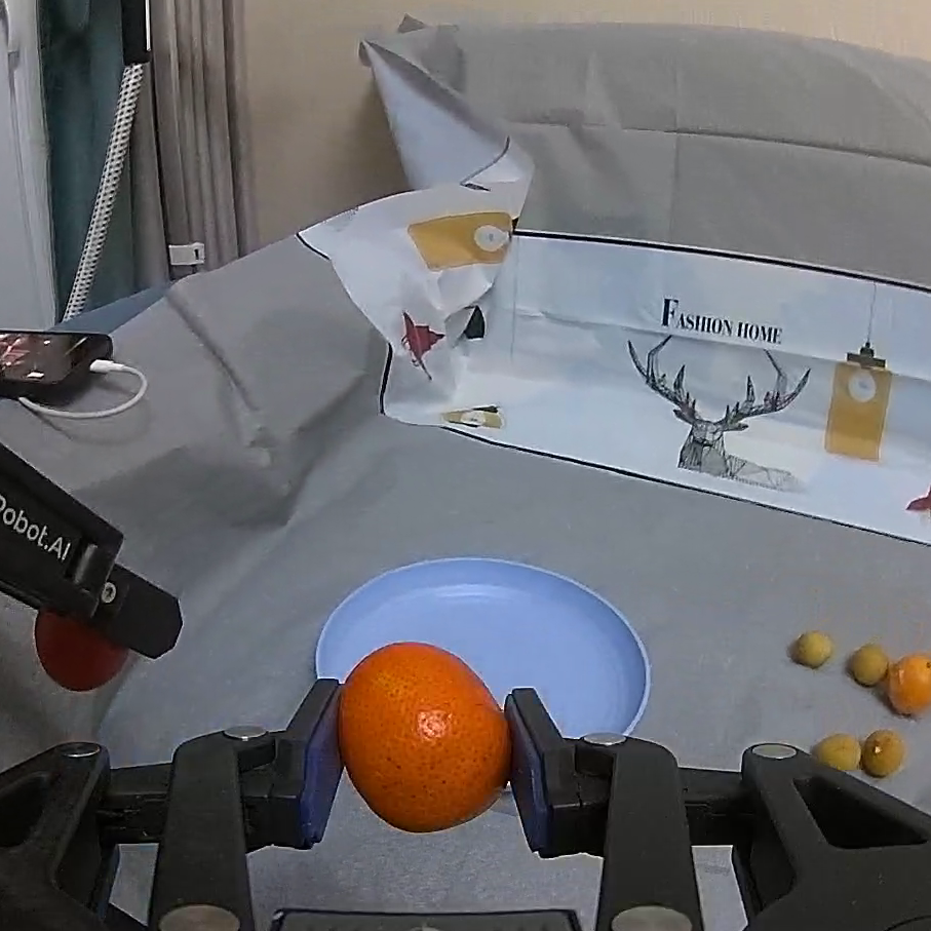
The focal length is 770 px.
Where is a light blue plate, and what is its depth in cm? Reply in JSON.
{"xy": [522, 623], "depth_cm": 49.2}
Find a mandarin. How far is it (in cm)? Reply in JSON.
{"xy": [425, 743], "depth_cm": 11.5}
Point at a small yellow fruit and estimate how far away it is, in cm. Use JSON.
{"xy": [847, 748], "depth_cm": 37.7}
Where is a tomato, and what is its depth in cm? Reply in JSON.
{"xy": [72, 651], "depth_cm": 18.4}
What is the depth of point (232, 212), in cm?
110.7
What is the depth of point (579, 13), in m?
0.783
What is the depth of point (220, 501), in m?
0.516
